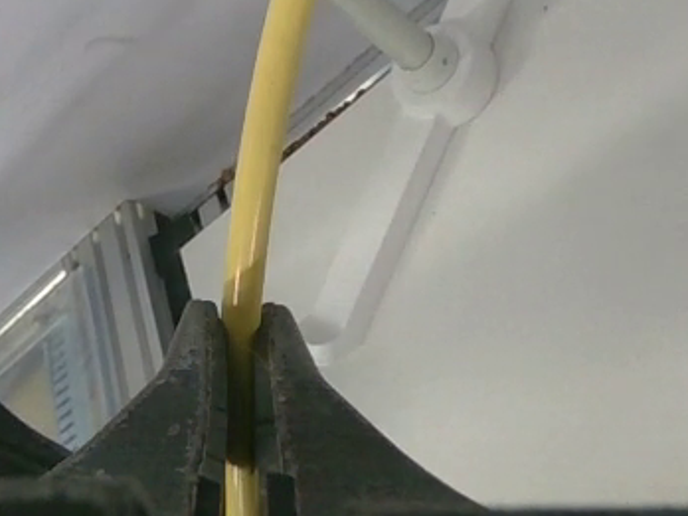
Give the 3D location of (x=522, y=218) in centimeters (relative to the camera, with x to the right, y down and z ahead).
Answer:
(9.5, -2.2, 47.2)

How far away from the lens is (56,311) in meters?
0.706

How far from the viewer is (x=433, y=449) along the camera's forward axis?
46.5 centimetres

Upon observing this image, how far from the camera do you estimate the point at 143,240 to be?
67.7 centimetres

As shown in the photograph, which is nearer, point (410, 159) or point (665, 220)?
point (665, 220)

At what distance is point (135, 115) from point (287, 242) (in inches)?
6.31

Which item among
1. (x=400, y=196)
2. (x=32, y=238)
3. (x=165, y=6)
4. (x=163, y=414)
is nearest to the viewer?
(x=163, y=414)

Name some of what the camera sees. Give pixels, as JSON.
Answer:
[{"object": "yellow hanger", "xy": [287, 44]}]

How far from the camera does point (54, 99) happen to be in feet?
1.920

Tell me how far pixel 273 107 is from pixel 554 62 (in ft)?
1.306

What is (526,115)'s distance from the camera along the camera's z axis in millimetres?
489

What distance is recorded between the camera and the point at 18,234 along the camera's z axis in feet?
2.249

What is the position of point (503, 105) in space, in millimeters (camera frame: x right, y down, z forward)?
(90, -88, 501)

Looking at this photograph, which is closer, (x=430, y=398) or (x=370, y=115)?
(x=430, y=398)

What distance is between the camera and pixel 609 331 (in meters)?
0.426

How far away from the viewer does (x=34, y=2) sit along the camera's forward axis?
20.35 inches

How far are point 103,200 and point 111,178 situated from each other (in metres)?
0.026

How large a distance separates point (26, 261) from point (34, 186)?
3.78 inches
